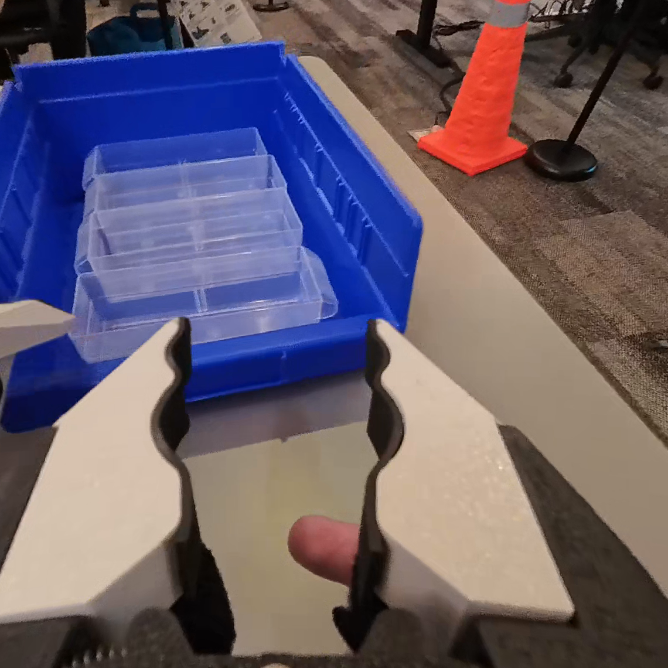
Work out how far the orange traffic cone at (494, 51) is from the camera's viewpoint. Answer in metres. 1.66 m
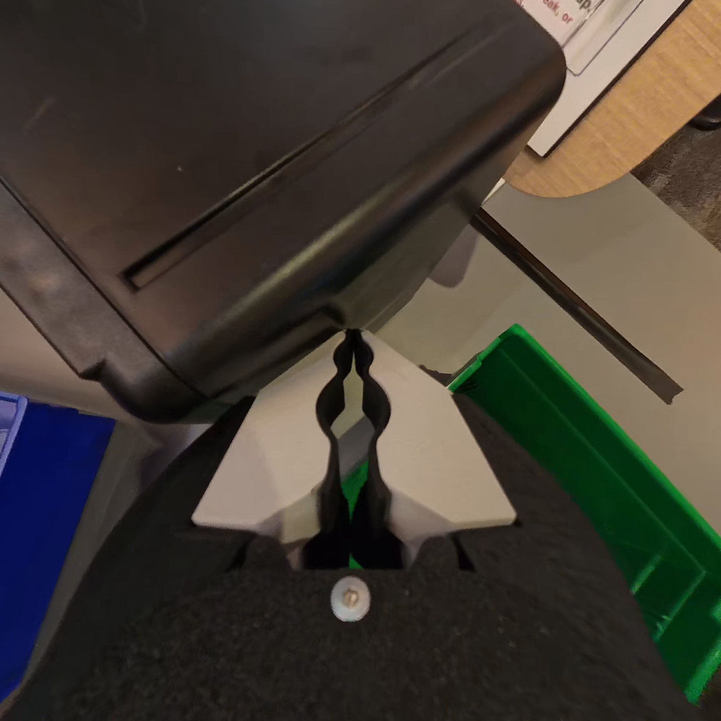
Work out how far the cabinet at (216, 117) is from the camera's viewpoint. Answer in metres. 0.09 m
